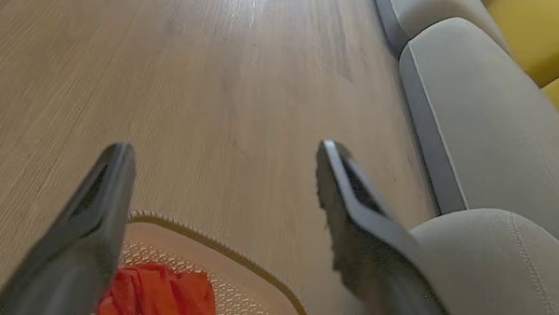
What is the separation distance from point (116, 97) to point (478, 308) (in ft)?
2.06

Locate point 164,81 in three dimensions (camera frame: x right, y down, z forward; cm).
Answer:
(-22.3, -14.6, 85.7)

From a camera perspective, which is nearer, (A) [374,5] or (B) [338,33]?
(B) [338,33]

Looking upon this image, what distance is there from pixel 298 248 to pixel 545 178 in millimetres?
675

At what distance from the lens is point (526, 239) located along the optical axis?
70.4cm

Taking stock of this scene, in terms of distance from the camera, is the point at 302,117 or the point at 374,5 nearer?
the point at 302,117

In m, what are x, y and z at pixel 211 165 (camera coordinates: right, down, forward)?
(-0.124, 0.013, 0.830)

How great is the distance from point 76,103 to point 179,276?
0.33 meters

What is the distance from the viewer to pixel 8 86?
61.6 cm

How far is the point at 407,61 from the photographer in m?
1.79

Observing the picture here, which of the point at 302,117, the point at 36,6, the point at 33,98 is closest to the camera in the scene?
the point at 33,98

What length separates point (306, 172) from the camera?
3.388ft

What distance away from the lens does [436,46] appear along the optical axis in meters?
1.70

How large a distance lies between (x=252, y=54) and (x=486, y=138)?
70.3cm

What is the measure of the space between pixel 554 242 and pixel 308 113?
615 mm

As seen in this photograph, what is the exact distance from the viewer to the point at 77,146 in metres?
0.65

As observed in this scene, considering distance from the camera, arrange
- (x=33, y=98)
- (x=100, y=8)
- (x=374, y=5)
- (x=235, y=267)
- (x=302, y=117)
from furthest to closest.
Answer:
(x=374, y=5) > (x=302, y=117) > (x=100, y=8) > (x=33, y=98) > (x=235, y=267)

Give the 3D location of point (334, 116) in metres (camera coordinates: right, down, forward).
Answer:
(0.149, -0.116, 1.278)

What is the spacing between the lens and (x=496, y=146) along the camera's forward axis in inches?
51.06

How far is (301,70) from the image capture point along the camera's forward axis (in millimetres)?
1292

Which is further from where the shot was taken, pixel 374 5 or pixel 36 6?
pixel 374 5

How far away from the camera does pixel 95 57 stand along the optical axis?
75.9cm

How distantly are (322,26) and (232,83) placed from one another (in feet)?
2.28
